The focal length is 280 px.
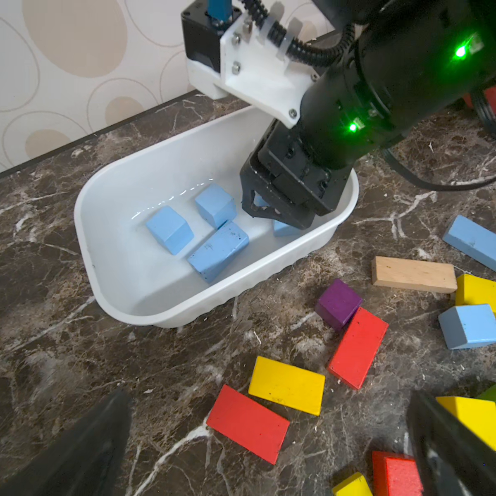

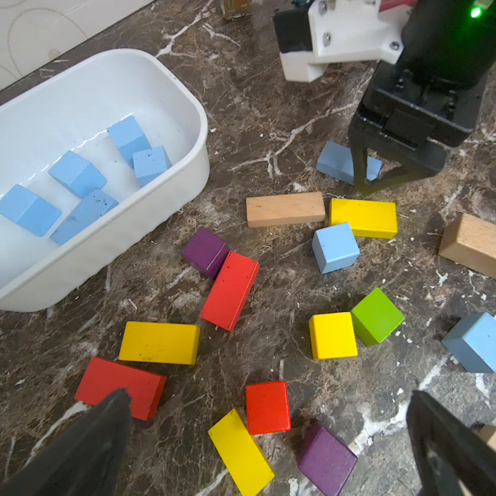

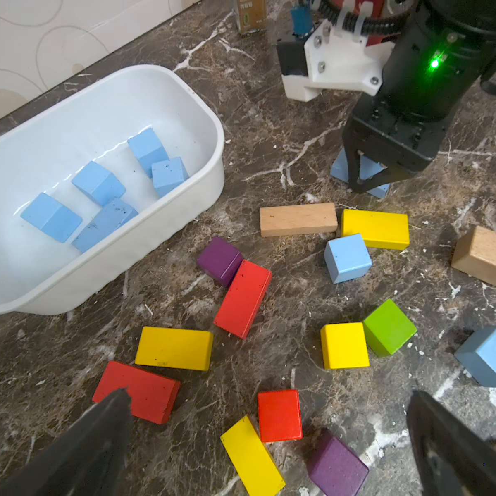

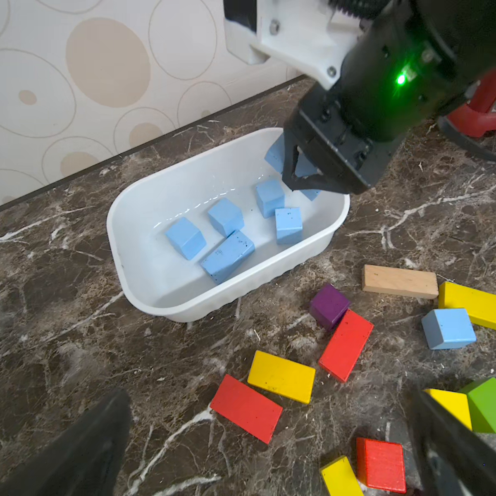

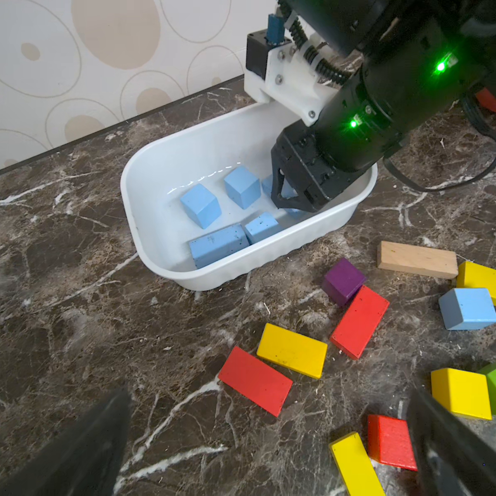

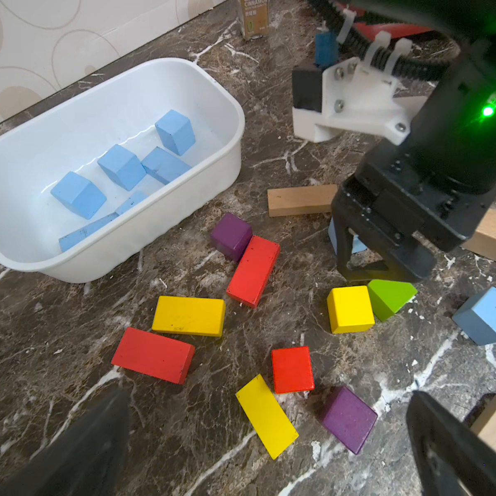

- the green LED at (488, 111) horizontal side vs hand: Right
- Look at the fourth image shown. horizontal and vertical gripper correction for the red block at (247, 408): 2.0 centimeters to the left, 14.4 centimeters down
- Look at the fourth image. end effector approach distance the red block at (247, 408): 9.8 centimeters
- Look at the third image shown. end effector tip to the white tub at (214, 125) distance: 22.9 centimeters
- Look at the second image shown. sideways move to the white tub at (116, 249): 13.6 centimeters to the left
